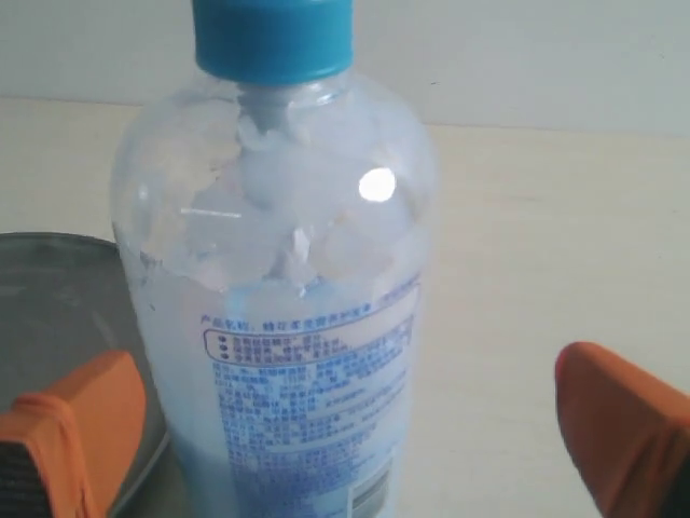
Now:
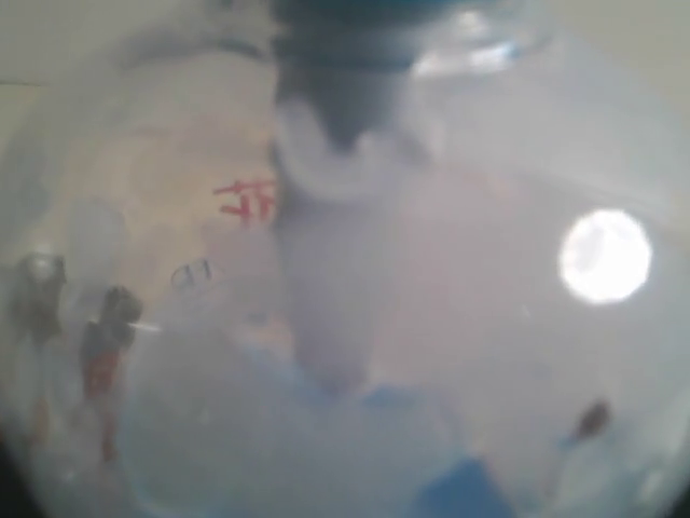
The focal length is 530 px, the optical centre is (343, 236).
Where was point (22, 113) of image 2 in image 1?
[58, 127]
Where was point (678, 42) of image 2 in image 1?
[613, 66]
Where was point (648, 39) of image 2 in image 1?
[587, 64]
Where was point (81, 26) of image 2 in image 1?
[108, 54]
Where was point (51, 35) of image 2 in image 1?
[82, 61]
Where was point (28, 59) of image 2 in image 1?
[62, 82]
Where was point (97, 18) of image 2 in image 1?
[122, 48]
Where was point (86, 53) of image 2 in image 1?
[112, 76]
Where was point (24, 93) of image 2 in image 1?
[58, 110]
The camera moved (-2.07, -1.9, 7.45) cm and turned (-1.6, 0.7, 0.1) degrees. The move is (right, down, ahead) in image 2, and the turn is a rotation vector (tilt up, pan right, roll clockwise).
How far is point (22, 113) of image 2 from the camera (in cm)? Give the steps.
Match in image 1: (58, 127)
Lens distortion: small
Corrected for the turn = (58, 127) rotated by (1.6, -0.7, -0.1) degrees = (48, 111)
Parallax in x = 48 - 22 = 26 px
Pixels from centre = 48 - 343 = -295 px
Depth = (focal length * move right - pixels from centre * move ahead) / parallax = (530 * (-2.07) - (-295) * 7.45) / 26 = (-1097.1 - (-2197.75)) / 26 = 1100.65 / 26 = 42.3 cm
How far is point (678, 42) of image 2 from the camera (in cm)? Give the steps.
Match in image 1: (613, 66)
Lens distortion: small
Corrected for the turn = (613, 66) rotated by (1.6, -0.7, -0.1) degrees = (607, 50)
Parallax in x = 607 - 678 = -71 px
Pixels from centre = 607 - 343 = 264 px
Depth = (focal length * move right - pixels from centre * move ahead) / parallax = (530 * (-2.07) - 264 * 7.45) / (-71) = (-1097.1 - 1966.8) / (-71) = -3063.9 / (-71) = 43.2 cm
